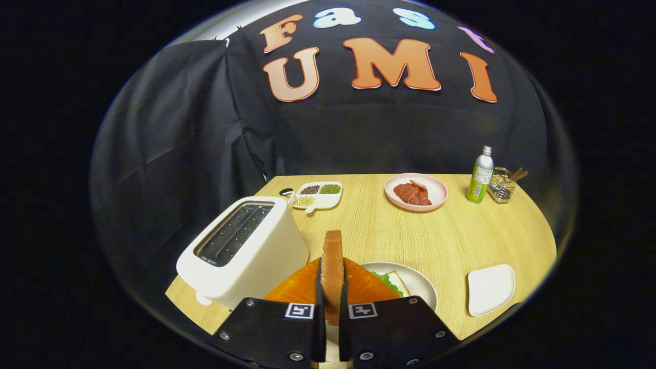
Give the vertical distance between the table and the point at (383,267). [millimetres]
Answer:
30 mm
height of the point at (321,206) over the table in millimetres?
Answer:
16 mm
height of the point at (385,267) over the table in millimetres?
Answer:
31 mm
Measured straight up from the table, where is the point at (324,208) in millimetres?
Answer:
0 mm
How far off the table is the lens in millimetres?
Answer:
306 mm
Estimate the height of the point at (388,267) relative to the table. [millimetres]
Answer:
31 mm
